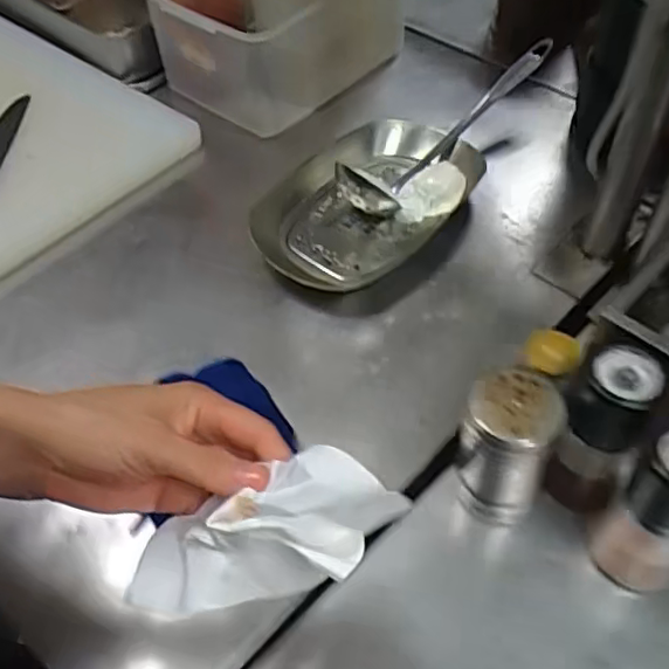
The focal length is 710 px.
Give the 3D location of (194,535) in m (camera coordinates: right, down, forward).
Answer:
(-0.067, 0.096, 0.338)

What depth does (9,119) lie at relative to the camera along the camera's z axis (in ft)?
2.666

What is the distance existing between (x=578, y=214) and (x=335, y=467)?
47.5 centimetres

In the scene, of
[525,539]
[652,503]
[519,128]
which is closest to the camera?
[652,503]

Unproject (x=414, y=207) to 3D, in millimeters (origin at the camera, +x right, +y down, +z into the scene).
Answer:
(77, -122, 683)

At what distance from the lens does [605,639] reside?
1.542 ft

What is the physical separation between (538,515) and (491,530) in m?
0.036

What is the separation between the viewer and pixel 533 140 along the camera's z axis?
30.04 inches

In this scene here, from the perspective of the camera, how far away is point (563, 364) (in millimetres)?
490

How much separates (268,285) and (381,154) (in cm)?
21.4

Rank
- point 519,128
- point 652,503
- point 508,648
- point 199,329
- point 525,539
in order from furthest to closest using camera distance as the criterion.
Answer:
point 519,128 → point 199,329 → point 525,539 → point 508,648 → point 652,503

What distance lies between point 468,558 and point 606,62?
571 mm

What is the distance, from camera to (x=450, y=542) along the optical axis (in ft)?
1.686

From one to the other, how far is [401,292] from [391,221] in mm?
89

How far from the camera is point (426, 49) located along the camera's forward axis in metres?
0.889

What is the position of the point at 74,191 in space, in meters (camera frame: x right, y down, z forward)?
(-0.268, -0.147, 0.730)

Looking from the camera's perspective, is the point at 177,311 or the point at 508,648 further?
the point at 177,311

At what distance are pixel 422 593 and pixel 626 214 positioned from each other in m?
0.372

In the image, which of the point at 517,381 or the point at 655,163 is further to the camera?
the point at 655,163

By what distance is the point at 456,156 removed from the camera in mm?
712

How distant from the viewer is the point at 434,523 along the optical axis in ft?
1.708

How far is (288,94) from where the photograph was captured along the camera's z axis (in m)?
0.779

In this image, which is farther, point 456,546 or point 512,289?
point 512,289
